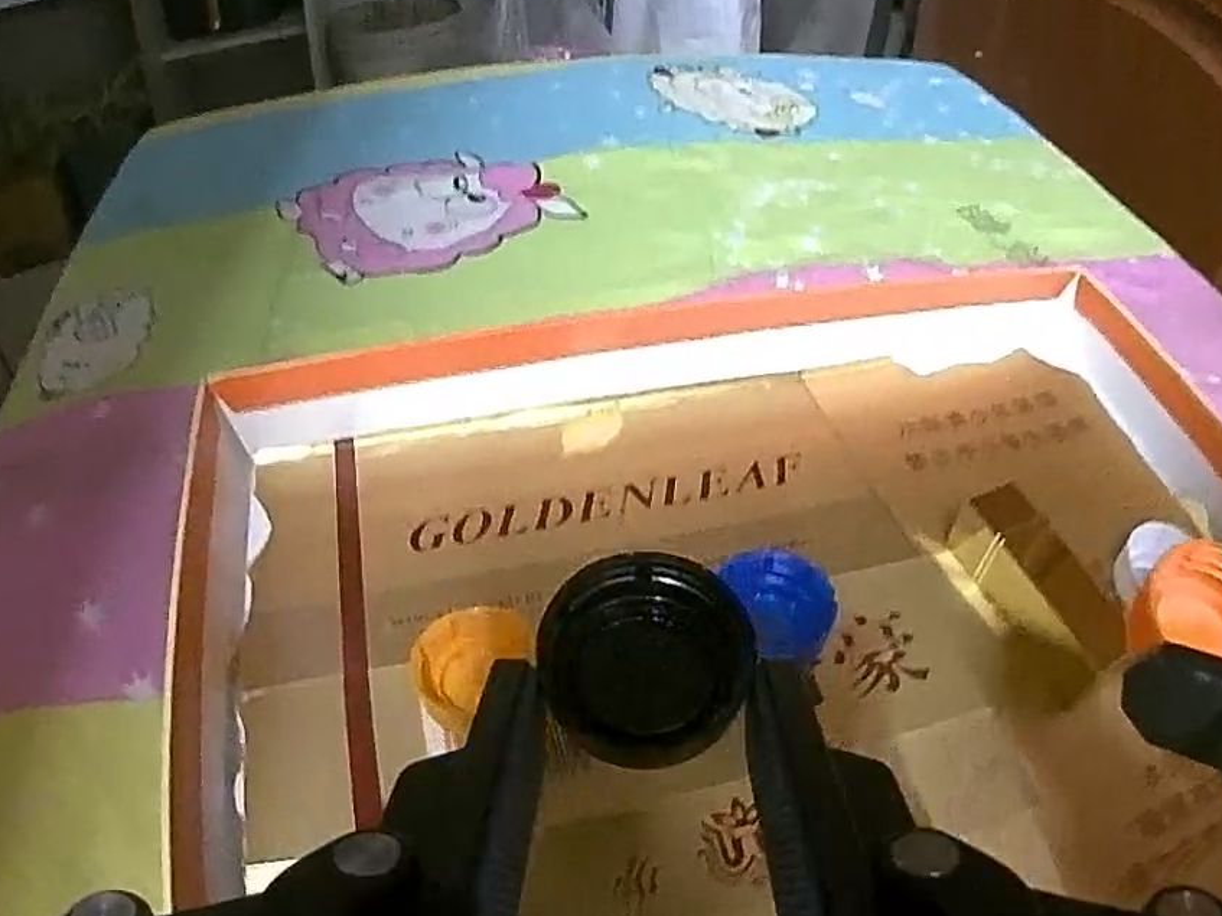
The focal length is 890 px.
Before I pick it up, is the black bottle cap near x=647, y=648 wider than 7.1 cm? no
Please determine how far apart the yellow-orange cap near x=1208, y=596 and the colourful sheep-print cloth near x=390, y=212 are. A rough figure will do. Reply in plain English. I get 34 cm.
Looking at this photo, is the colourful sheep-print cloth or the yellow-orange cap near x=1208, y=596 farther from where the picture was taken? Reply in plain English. The colourful sheep-print cloth is the more distant one.
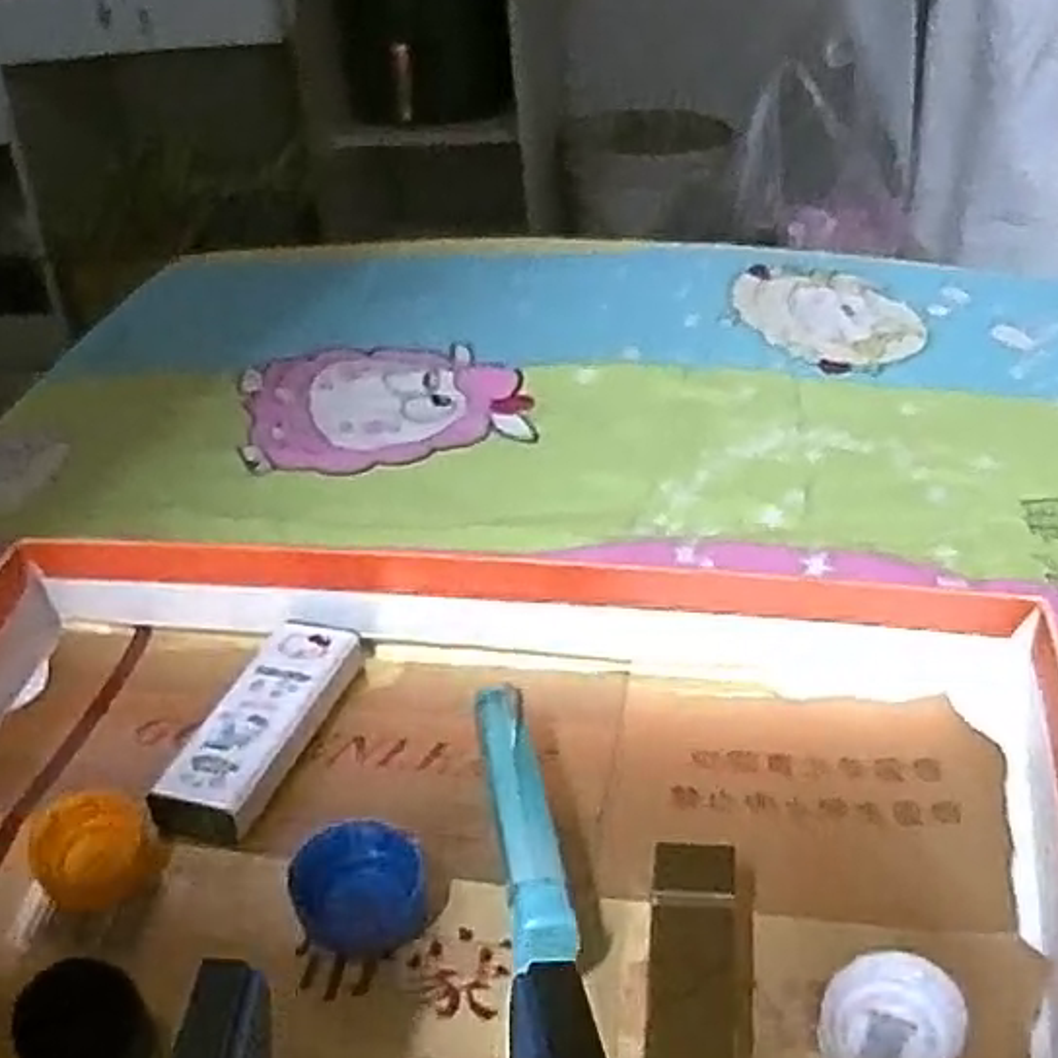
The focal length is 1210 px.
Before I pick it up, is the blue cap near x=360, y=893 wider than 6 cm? no
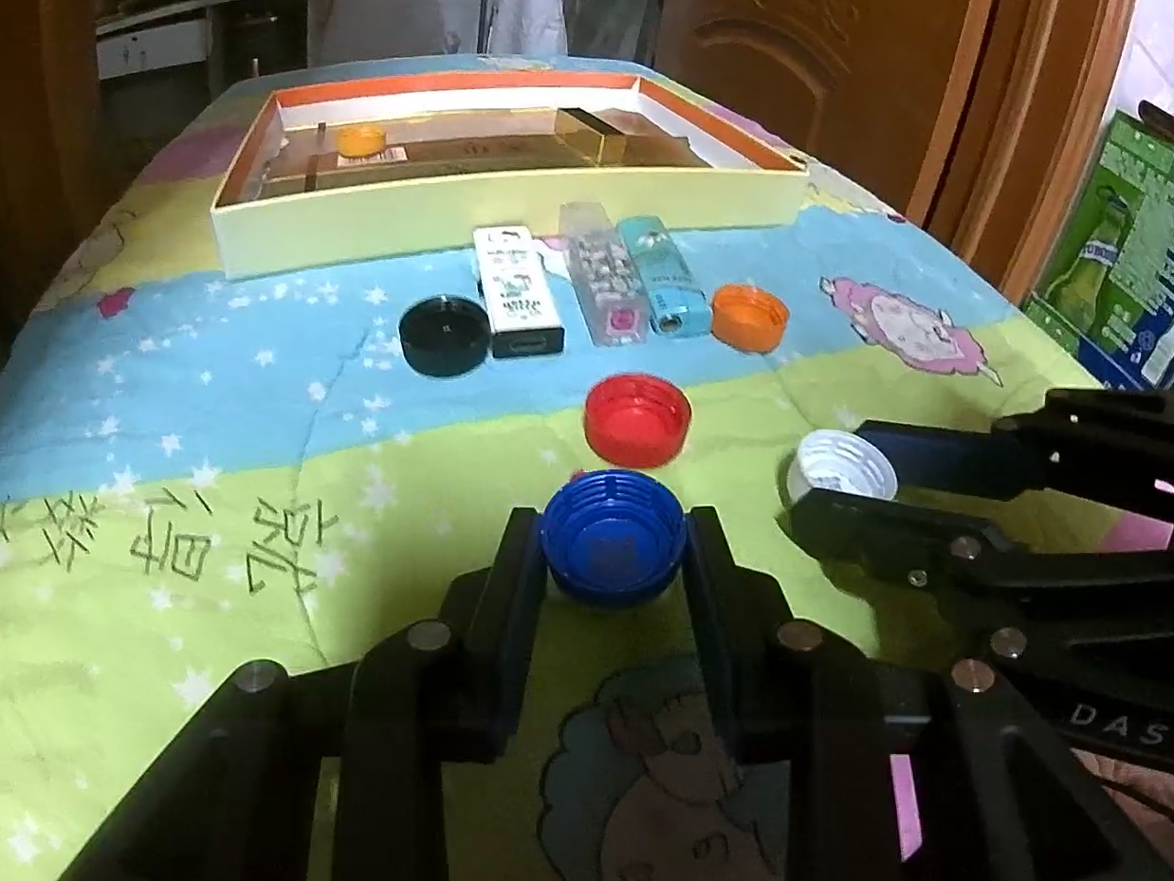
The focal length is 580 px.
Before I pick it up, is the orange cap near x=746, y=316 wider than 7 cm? no
